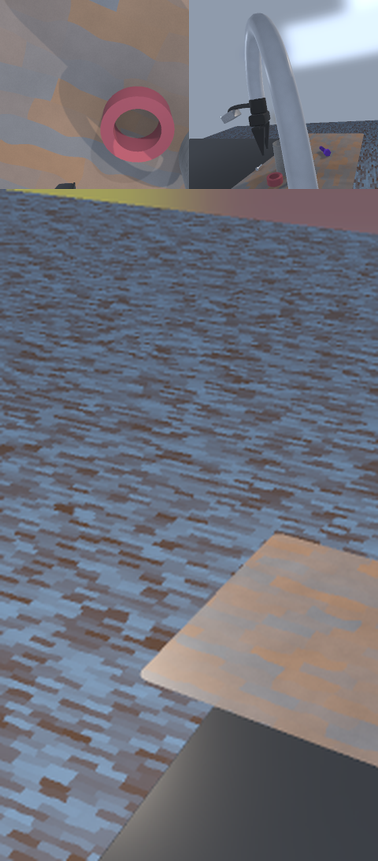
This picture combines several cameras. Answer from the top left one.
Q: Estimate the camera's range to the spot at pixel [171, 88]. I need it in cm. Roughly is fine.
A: It's about 22 centimeters away.
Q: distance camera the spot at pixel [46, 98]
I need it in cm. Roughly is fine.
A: It's roughly 23 centimeters from the lens.
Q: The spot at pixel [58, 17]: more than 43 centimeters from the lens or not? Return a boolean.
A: false
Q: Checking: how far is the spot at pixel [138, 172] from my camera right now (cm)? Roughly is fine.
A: 24 centimeters, roughly.
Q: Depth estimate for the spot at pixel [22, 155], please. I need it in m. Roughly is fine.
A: I'd estimate 0.25 meters.
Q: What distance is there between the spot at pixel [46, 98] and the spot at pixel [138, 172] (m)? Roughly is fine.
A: About 0.09 meters, straight-line.
